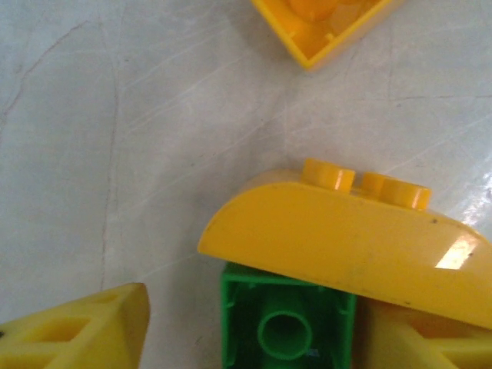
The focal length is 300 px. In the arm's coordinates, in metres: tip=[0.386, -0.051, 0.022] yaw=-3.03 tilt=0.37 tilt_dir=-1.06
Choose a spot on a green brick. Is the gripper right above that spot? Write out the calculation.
Green brick: at (288, 323)
Spot straight below the gripper: (244, 299)
Error right in the image ≈ 0.013 m
Error up in the image ≈ 0.003 m
Image right, in the arm's axes = (cos(yaw), sin(yaw)) = (cos(-3.03), sin(-3.03)) = (-0.994, -0.111)
Image up, in the arm's axes = (-sin(yaw), cos(yaw)) = (0.111, -0.994)
Move = error right · image right + error up · image up = 0.013 · (-0.994, -0.111) + 0.003 · (0.111, -0.994) = (-0.013, -0.004) m
New position = tip + move = (0.386, -0.051) + (-0.013, -0.004) = (0.373, -0.055) m
Distance to move = √((-0.013)² + (-0.004)²) = 0.014 m
Lined up (within 0.02 m)? 0.014 < 0.02, so yes
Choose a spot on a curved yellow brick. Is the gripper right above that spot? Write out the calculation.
Curved yellow brick: at (346, 238)
Spot straight below the gripper: (244, 299)
Error right in the image ≈ 0.024 m
Error up in the image ≈ 0.028 m
Image right, in the arm's axes = (cos(yaw), sin(yaw)) = (cos(-3.03), sin(-3.03)) = (-0.994, -0.111)
Image up, in the arm's axes = (-sin(yaw), cos(yaw)) = (0.111, -0.994)
Move = error right · image right + error up · image up = 0.024 · (-0.994, -0.111) + 0.028 · (0.111, -0.994) = (-0.021, -0.030) m
New position = tip + move = (0.386, -0.051) + (-0.021, -0.030) = (0.365, -0.081) m
Distance to move = √((-0.021)² + (-0.030)²) = 0.037 m
Lined up (within 0.02 m)? 0.037 ≥ 0.02, so no
